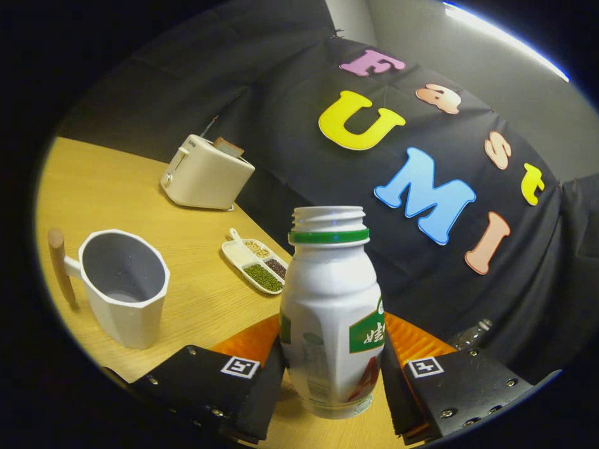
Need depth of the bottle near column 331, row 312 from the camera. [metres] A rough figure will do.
Around 0.08 m.
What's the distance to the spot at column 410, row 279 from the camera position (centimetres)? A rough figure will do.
Around 59 cm.
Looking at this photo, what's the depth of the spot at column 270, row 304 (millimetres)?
Around 312 mm.
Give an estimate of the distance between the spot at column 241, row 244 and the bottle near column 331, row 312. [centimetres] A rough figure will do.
Around 36 cm.
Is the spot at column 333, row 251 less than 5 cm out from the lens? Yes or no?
No.
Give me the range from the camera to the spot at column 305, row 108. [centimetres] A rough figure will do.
Around 68 cm.
